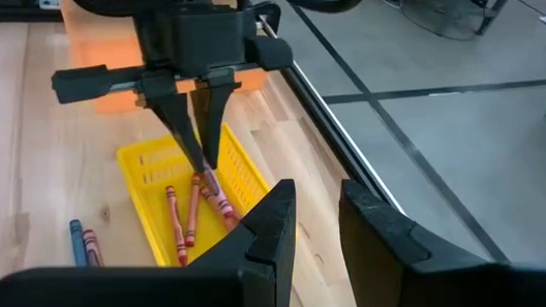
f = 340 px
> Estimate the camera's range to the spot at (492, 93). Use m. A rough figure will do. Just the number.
2.40
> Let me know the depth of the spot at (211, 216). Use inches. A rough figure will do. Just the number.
14
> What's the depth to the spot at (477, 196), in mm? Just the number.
1654
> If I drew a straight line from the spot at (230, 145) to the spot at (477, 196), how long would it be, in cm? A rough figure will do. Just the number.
170
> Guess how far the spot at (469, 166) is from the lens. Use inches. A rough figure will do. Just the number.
71
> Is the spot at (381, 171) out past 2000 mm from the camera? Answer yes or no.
No.
